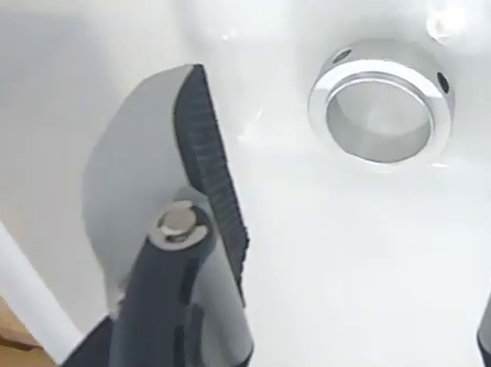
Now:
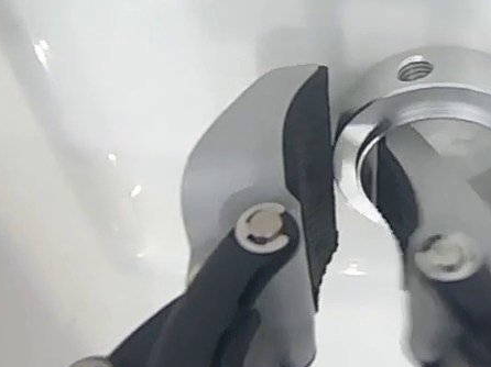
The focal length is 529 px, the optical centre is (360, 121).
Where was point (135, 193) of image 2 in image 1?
[240, 80]
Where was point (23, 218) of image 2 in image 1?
hidden
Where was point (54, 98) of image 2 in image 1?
out of view
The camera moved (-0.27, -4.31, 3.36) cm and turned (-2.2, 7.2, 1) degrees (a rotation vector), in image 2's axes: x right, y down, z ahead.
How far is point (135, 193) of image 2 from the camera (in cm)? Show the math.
In image 1: (240, 80)
Lens distortion: small
With the camera's turn undone = (240, 80) rotated by (2.2, -7.2, -1) degrees = (166, 60)
Shift in y = 60 − 193 = -133 px
Pixels from centre = 60 − 121 = -61 px
Depth = (focal length × move down − pixels from centre × move ahead) / shift = (529 × (-4.31) − (-61) × 3.36) / (-133) = (-2279.99 − (-204.96)) / (-133) = -2075.03 / (-133) = 15.6 cm
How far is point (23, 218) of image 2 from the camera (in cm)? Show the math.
In image 1: hidden, so can't triangulate
Estimated depth ≈ 16.8 cm
